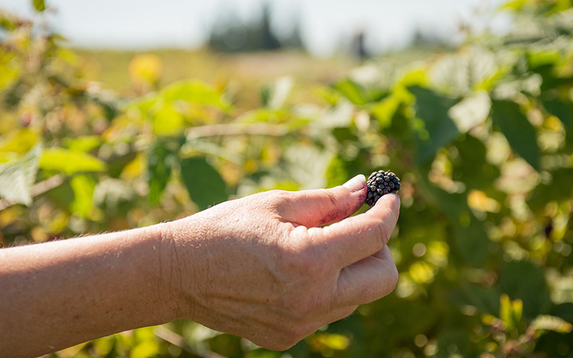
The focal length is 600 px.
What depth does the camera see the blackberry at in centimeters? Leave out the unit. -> 33.7
